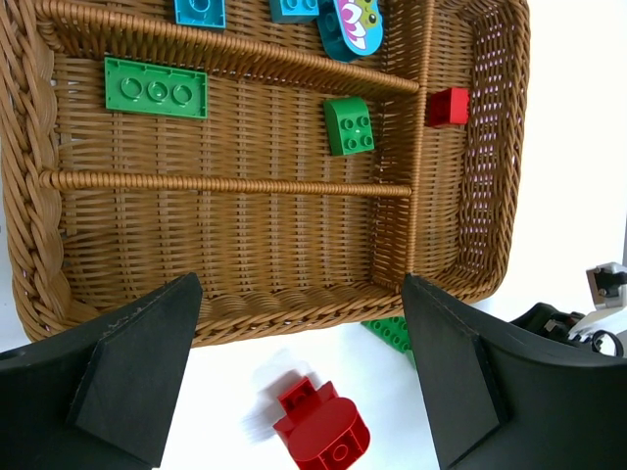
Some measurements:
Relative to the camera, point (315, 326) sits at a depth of 28.8 cm.
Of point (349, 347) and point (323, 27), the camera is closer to point (323, 27).
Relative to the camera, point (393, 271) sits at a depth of 34.1 cm.
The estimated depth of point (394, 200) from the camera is 33.6 cm.
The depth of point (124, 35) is 21.7 cm.
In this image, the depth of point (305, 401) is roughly 33.7 cm.
